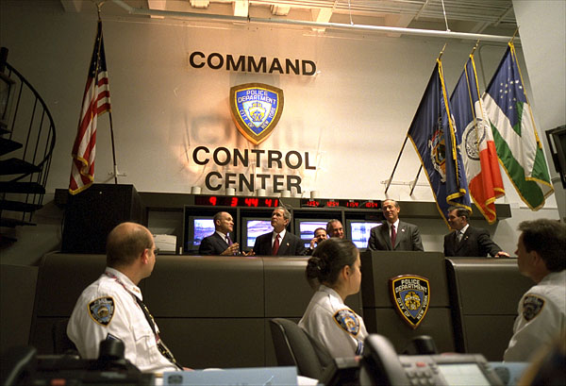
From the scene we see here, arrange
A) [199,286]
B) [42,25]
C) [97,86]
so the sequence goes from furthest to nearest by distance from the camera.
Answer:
[42,25] → [97,86] → [199,286]

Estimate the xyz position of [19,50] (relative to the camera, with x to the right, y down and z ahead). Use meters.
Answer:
(-4.14, -2.24, 7.05)

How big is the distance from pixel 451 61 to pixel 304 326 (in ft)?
23.8

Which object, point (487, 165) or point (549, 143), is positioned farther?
point (487, 165)

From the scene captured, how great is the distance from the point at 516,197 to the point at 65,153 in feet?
23.7

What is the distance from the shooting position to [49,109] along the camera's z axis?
688 centimetres

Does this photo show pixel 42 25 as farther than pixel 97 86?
Yes

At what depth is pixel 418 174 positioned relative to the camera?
22.6 ft

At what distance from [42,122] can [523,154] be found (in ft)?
21.3

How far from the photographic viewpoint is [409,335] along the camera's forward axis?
3.52 metres

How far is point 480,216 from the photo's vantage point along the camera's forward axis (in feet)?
23.3

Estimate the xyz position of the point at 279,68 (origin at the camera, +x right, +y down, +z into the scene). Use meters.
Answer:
(-0.06, -2.10, 7.57)

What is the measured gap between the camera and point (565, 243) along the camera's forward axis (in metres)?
2.01

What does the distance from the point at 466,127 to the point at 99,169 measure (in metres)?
5.13

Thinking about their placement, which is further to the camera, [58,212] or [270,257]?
[58,212]

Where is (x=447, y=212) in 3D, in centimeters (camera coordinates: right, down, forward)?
(191, 23, 521)

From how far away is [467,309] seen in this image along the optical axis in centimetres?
362

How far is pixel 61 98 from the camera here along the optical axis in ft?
22.8

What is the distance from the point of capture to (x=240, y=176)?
23.0ft

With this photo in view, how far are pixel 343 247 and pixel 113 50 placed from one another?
20.9ft

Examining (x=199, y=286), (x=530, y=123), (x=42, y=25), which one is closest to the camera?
(x=199, y=286)

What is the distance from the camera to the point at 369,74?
790cm

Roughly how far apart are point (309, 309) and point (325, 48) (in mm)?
6515
